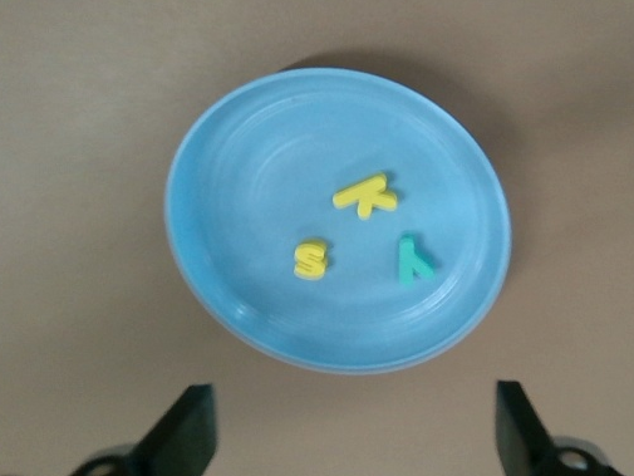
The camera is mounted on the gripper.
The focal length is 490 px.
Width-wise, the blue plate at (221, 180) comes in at 20 centimeters.
